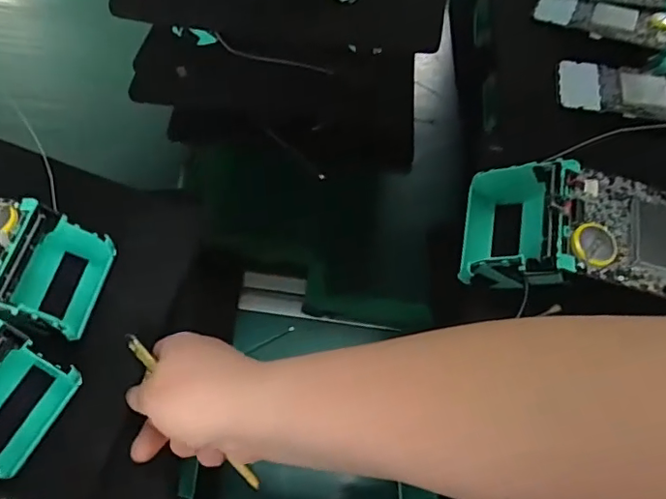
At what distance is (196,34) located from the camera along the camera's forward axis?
513mm

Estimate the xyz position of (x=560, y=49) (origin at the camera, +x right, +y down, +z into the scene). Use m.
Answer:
(0.214, -0.188, 0.576)

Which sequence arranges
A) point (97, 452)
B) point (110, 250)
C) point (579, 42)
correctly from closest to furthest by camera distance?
point (97, 452) → point (110, 250) → point (579, 42)

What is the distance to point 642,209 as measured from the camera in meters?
0.326

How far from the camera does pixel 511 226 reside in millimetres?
362

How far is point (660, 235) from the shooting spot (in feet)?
1.063

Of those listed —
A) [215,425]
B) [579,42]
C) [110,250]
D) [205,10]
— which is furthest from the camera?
[579,42]

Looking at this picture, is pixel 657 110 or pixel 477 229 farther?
pixel 657 110

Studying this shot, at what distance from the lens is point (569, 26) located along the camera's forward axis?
23.09 inches

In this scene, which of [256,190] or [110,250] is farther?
[256,190]

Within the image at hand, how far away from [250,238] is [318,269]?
7.6 cm

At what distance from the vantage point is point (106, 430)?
1.031 ft

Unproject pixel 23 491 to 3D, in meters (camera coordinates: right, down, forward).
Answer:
(-0.179, 0.140, 0.282)

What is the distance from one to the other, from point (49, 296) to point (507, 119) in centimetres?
43.2

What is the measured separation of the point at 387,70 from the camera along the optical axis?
1.928 ft

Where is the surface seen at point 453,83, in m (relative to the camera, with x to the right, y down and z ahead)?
(0.129, -0.179, 0.646)

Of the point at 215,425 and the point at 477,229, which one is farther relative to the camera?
the point at 477,229

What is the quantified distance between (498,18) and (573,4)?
88mm

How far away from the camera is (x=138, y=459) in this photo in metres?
0.307

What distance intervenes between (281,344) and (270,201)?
140 mm

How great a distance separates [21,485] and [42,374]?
2.65 inches

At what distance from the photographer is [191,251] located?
15.19 inches

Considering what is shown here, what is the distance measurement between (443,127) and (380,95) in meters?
0.077
